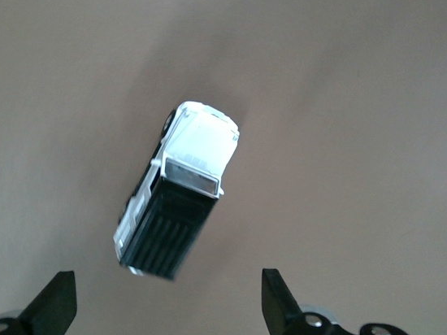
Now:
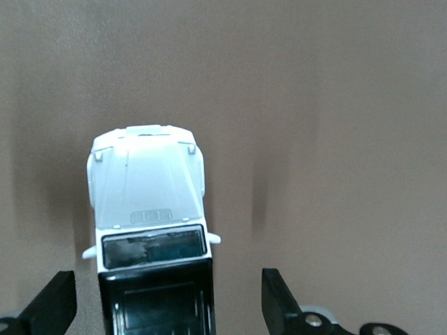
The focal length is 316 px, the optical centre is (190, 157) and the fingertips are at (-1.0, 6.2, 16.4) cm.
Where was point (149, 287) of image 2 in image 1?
[181, 195]
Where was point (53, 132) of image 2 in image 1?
[159, 85]
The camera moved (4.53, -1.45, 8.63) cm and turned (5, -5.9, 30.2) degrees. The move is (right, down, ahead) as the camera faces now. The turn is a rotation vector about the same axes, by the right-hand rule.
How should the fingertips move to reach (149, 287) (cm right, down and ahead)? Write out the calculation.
Same point in image 1: (181, 195)
Lens distortion: small
With the camera's turn undone = (181, 195) rotated by (-5, 5.9, -30.2) degrees = (240, 213)
Parallax in x = 240 - 149 = 91 px
Pixels from centre = 240 - 190 = 50 px
Depth = (focal length × move right - pixels from centre × move ahead) / parallax = (316 × 4.53 - 50 × 8.63) / 91 = (1431.48 - 431.5) / 91 = 999.98 / 91 = 11.0 cm
Right of the camera = (x - centre x) × depth / focal length = (149 - 190) × 11.0 / 316 = -1.4 cm
Down from the camera = (y - centre y) × depth / focal length = (287 - 157) × 11.0 / 316 = 4.5 cm
From the fingertips = (right, down, depth) - fingertips = (-1.4, 4.5, 11.0) - (-1.0, 6.2, 16.4) = (-0.4, -1.7, -5.4) cm
If I closed now, would that point be between the fingertips? no
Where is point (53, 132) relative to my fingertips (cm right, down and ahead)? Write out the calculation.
Same point in image 1: (159, 85)
Lens distortion: small
With the camera's turn undone = (159, 85) rotated by (-5, 5.9, -30.2) degrees = (166, 129)
Parallax in x = 166 - 53 = 113 px
Pixels from centre = 166 - 190 = -24 px
Depth = (focal length × move right - pixels from centre × move ahead) / parallax = (316 × 4.53 - (-24) × 8.63) / 113 = (1431.48 - (-207.12)) / 113 = 1638.6 / 113 = 14.5 cm
Right of the camera = (x - centre x) × depth / focal length = (53 - 190) × 14.5 / 316 = -6.3 cm
Down from the camera = (y - centre y) × depth / focal length = (132 - 157) × 14.5 / 316 = -1.1 cm
From the fingertips = (right, down, depth) - fingertips = (-6.3, -1.1, 14.5) - (-1.0, 6.2, 16.4) = (-5.3, -7.3, -1.9) cm
If I closed now, would that point be between the fingertips? no
